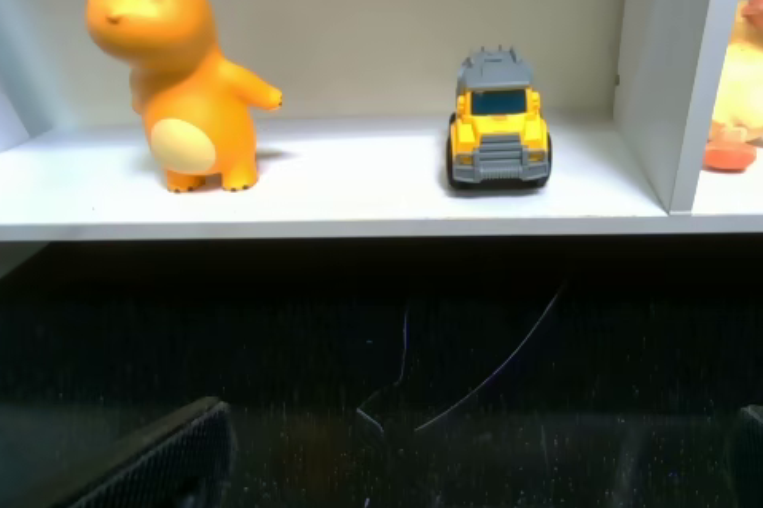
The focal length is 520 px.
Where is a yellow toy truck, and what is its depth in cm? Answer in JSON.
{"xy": [500, 142], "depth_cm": 28.9}
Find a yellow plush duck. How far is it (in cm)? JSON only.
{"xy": [755, 85], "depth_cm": 32.6}
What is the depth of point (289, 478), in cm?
26.3
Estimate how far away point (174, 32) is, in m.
0.276
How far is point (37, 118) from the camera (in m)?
0.482
